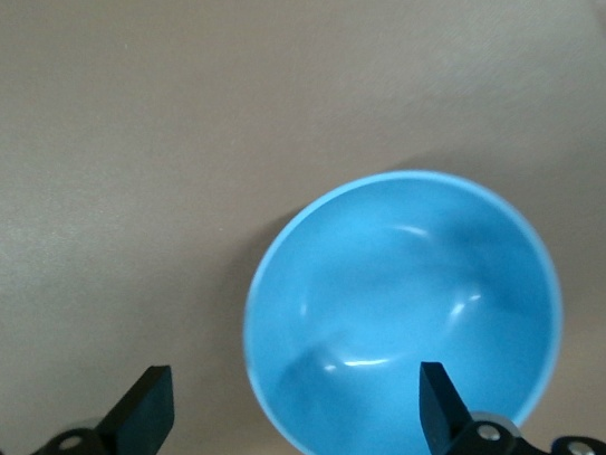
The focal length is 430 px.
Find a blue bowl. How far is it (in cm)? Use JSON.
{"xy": [402, 318], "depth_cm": 22.7}
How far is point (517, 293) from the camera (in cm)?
20.0
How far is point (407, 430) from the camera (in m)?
0.206
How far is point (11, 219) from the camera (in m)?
0.216
